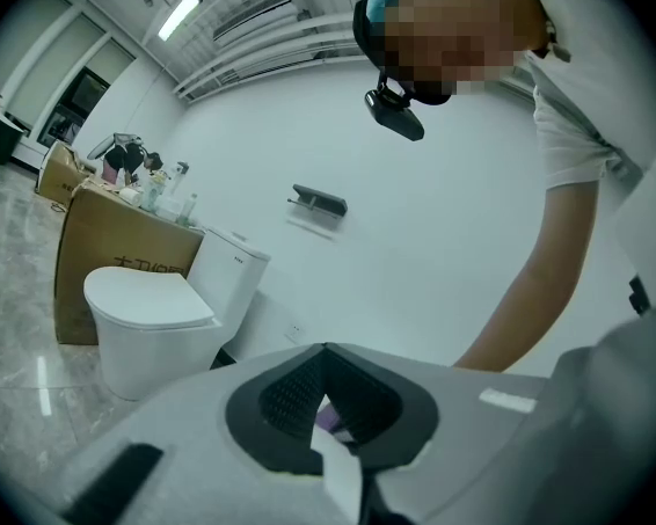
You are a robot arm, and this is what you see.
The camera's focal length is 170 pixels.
Assess if the spot at pixel (292, 175) is at a larger distance from the camera than the spot at pixel (450, 183). yes
Can you tell how far the spot at pixel (175, 131) is from the camera? 209.9 centimetres
depth of the spot at pixel (312, 133) 102.6 centimetres
